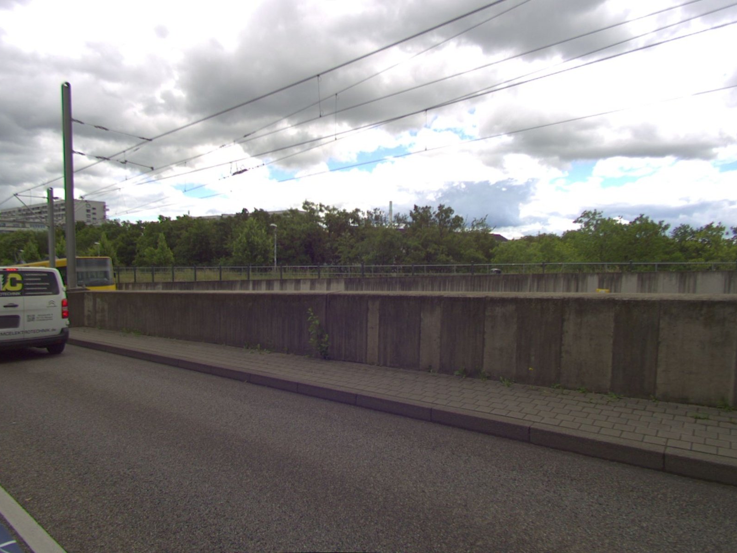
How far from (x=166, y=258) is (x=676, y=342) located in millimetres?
46332

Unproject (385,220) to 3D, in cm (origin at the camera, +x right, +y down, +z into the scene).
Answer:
(224, -726, 6139)

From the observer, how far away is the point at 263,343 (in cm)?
821

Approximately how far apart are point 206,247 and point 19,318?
69.1 meters

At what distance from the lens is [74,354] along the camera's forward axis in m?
8.69

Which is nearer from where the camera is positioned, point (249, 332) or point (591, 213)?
point (249, 332)

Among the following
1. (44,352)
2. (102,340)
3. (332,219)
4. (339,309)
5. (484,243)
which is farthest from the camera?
(484,243)

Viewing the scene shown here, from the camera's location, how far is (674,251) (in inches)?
1518

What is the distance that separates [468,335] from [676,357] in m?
2.14

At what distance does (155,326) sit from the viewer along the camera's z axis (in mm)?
10496

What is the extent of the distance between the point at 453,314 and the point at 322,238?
61.4 m

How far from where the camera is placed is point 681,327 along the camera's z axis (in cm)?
474

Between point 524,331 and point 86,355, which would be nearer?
point 524,331

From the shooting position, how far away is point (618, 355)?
16.5 feet

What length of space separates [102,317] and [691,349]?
12.9m

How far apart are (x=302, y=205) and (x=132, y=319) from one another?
2173 inches

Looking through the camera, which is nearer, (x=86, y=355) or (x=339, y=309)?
(x=339, y=309)

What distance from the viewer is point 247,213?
7542cm

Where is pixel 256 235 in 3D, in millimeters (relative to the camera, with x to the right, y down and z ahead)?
(-8949, -3176, 36106)

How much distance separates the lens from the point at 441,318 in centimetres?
621

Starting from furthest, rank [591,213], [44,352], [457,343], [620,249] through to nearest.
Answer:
[620,249]
[591,213]
[44,352]
[457,343]

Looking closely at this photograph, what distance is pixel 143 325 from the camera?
10856 mm

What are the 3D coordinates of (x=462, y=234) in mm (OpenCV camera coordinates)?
(12309, -5421, 62126)
